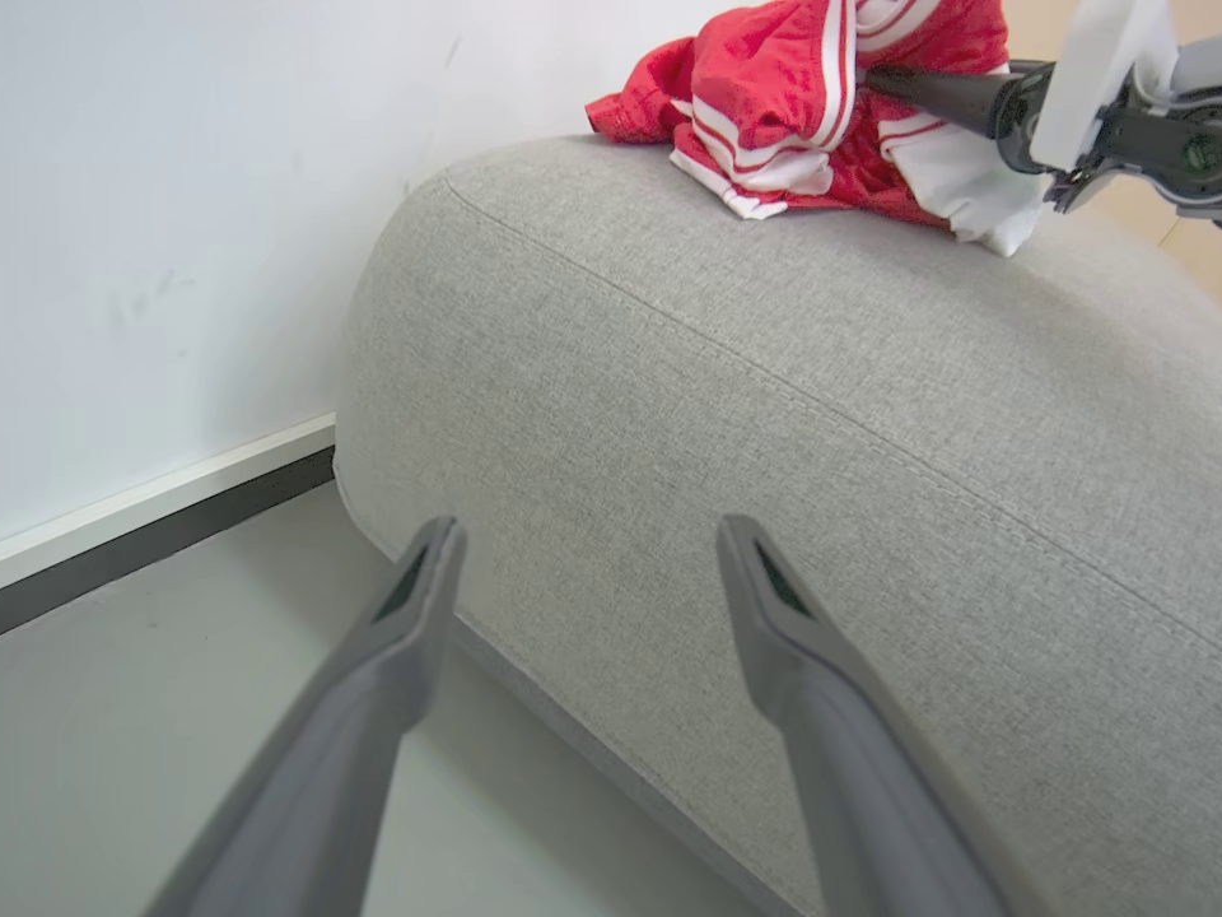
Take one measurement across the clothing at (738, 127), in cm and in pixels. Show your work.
Actual size ≈ 18.6 cm
Endpoints: (593, 127), (959, 127)
Size in the image = 959 - 593 = 366 px
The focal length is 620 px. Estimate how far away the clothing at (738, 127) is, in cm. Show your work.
Distance = focal length * actual size / size in the image = 620 * 18.6 / 366 = 31.5 cm
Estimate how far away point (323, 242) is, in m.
0.447
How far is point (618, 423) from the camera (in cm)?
26.8
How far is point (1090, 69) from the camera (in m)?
0.236
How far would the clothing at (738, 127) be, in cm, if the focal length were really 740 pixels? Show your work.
Distance = focal length * actual size / size in the image = 740 * 18.6 / 366 = 37.6 cm
